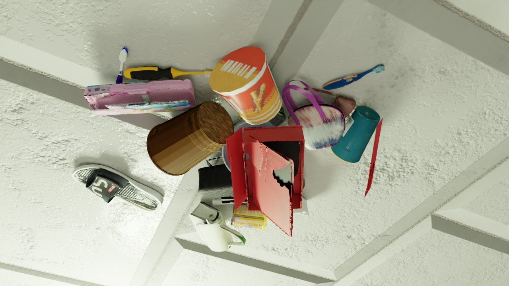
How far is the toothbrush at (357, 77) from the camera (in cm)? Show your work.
Opposite edges: (323, 88), (384, 67)
True size across the view ≈ 14.0 cm
Apparent size = √((384 − 323)² + (88 − 67)²) = 65 px
Focal length ≈ 360 px
Depth = focal length × true size / apparent size = 360 × 14.0 / 65 = 77.5 cm
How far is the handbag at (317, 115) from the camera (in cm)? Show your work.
Opposite edges: (281, 92), (341, 137)
True size across the view ≈ 16.7 cm
Apparent size = √((341 − 281)² + (137 − 92)²) = 75 px
Depth = focal length × true size / apparent size = 360 × 16.7 / 75 = 80.2 cm
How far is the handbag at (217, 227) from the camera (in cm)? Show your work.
Opposite edges: (200, 201), (242, 245)
True size across the view ≈ 18.1 cm
Apparent size = √((242 − 200)² + (245 − 201)²) = 61 px
Depth = focal length × true size / apparent size = 360 × 18.1 / 61 = 106.8 cm
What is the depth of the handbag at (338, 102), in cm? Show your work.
Opposite edges: (313, 88), (346, 117)
True size across the view ≈ 9.9 cm
Apparent size = √((346 − 313)² + (117 − 88)²) = 44 px
Depth = focal length × true size / apparent size = 360 × 9.9 / 44 = 81.0 cm
